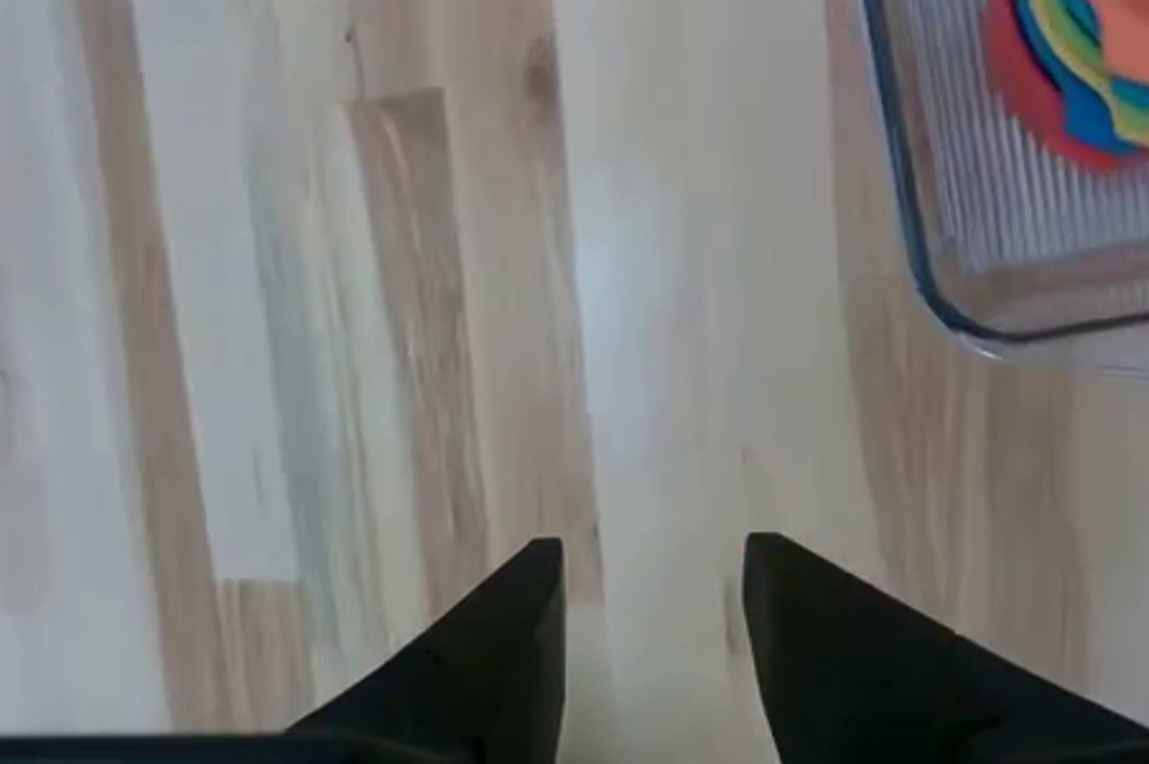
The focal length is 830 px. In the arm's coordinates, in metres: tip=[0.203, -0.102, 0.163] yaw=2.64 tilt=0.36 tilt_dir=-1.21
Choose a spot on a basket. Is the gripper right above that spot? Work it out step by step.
Basket: pixel (1078, 294)
Where the gripper would land: (753, 427)
Error right in the image ≈ 0.095 m
Error up in the image ≈ 0.044 m
Image right, in the arm's axes = (cos(yaw), sin(yaw)) = (cos(2.64), sin(2.64)) = (-0.877, 0.481)
Image up, in the arm's axes = (-sin(yaw), cos(yaw)) = (-0.481, -0.877)
Move = error right * image right + error up * image up = 0.095 * (-0.877, 0.481) + 0.044 * (-0.481, -0.877) = (-0.104, 0.007) m
New position = tip + move = (0.203, -0.102) + (-0.104, 0.007) = (0.099, -0.095) m
Distance to move = sqrt((-0.104)^2 + 0.007^2) = 0.104 m
Lined up (within 0.02 m)? 0.104 >= 0.02, so no
